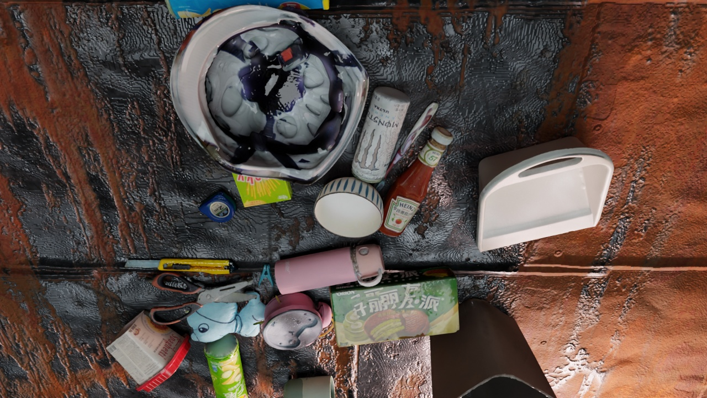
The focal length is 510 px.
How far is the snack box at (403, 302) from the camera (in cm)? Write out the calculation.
Edge pixels: (332, 313), (458, 297)
Physical size across the line of sight: about 24.2 cm
Apparent size = sqrt((458 - 332)^2 + (313 - 297)^2) = 127 px
Distance = focal length * physical size / apparent size = 510 * 24.2 / 127 = 97.2 cm
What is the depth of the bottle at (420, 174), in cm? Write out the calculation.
Edge pixels: (445, 129), (384, 233)
Physical size across the line of sight: about 20.3 cm
Apparent size = sqrt((445 - 384)^2 + (233 - 129)^2) = 121 px
Distance = focal length * physical size / apparent size = 510 * 20.3 / 121 = 85.6 cm
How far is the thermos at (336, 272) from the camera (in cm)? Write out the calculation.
Edge pixels: (275, 277), (384, 263)
Physical size across the line of sight: about 20.4 cm
Apparent size = sqrt((384 - 275)^2 + (277 - 263)^2) = 110 px
Distance = focal length * physical size / apparent size = 510 * 20.4 / 110 = 94.6 cm
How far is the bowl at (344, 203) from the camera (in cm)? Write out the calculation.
Edge pixels: (313, 207), (383, 207)
Physical size across the line of sight: about 11.7 cm
Apparent size = 383 - 313 = 70 px
Distance = focal length * physical size / apparent size = 510 * 11.7 / 70 = 85.2 cm
